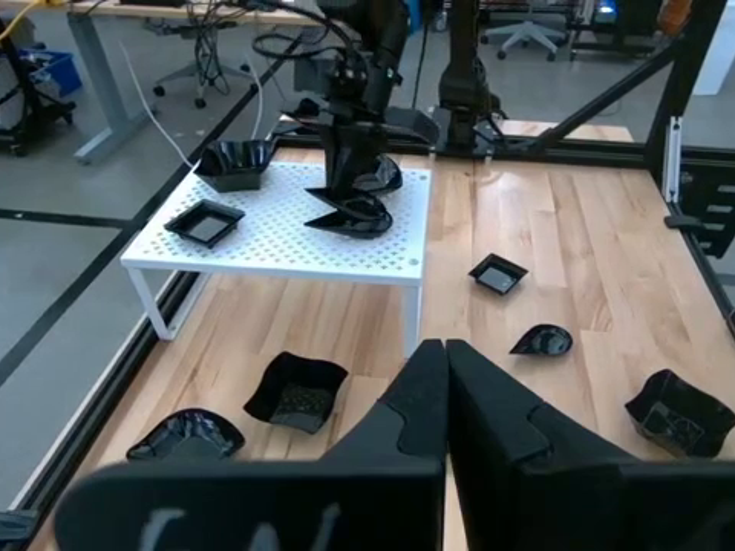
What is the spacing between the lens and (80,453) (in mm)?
508

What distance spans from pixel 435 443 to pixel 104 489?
0.126 feet

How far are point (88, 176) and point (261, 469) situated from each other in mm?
2929

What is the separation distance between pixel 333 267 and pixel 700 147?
814 mm

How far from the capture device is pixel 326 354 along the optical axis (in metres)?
0.598

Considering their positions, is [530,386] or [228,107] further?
[228,107]

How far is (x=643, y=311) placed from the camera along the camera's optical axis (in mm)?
630

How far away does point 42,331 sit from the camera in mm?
1781

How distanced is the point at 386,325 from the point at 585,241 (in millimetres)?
354

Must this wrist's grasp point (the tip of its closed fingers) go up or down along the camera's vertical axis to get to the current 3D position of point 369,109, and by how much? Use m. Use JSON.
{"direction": "up", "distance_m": 0.184}

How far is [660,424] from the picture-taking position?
0.477m

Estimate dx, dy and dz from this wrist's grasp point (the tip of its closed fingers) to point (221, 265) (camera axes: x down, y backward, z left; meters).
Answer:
(-0.030, -0.412, 0.167)

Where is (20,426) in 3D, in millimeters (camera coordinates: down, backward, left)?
(438, -1494, 1002)

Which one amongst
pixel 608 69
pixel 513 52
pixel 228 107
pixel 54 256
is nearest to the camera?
pixel 54 256

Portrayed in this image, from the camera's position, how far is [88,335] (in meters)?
1.752

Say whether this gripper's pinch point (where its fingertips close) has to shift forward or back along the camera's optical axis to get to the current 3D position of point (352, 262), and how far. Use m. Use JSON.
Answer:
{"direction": "forward", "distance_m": 0.407}

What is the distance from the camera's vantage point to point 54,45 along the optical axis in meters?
3.357

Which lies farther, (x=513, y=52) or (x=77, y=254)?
(x=513, y=52)

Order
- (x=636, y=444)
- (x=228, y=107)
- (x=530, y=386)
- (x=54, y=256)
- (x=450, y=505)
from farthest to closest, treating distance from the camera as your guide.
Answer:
(x=228, y=107)
(x=54, y=256)
(x=530, y=386)
(x=636, y=444)
(x=450, y=505)

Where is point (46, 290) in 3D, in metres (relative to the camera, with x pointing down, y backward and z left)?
(0.055, -1.939, 1.202)

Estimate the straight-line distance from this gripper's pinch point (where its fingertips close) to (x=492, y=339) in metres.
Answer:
0.521

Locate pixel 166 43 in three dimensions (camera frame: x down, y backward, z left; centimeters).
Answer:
(-174.9, -384.4, 151.0)

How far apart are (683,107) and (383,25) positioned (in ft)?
2.081

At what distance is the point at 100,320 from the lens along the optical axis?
180.7 centimetres

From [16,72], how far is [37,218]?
1.008 m

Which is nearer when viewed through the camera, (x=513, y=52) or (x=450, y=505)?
(x=450, y=505)

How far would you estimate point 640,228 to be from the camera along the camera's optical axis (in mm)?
764
